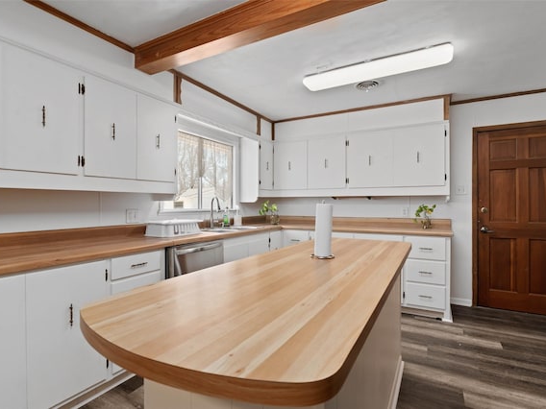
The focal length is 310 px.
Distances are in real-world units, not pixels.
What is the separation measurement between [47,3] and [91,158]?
967mm

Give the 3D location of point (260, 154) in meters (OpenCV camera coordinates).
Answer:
(-0.17, -0.69, 4.20)

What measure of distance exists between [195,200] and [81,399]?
212cm

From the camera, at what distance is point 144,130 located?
2.55m

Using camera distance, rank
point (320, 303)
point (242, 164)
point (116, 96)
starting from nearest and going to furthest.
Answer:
point (320, 303) < point (116, 96) < point (242, 164)

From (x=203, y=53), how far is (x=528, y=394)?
3134mm

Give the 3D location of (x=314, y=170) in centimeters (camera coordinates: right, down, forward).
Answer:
(57, -47, 417)

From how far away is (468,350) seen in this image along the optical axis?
2.46 m

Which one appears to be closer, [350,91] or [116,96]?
[116,96]

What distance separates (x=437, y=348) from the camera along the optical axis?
2.51m

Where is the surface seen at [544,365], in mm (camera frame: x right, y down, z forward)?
(2005, 1188, 2219)

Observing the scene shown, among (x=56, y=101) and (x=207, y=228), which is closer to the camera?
(x=56, y=101)

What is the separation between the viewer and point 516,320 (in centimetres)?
309

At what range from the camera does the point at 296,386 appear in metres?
0.47

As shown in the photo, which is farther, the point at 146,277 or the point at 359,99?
the point at 359,99

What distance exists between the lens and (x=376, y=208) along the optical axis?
4.04 metres

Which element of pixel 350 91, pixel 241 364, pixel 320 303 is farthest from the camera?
pixel 350 91

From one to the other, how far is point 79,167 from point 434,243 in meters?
3.26

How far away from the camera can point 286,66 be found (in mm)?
2749

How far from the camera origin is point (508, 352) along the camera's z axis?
241 centimetres

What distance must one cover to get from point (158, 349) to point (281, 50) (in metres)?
2.43

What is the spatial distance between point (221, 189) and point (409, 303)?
2.59 meters

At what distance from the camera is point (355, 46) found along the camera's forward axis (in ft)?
7.83
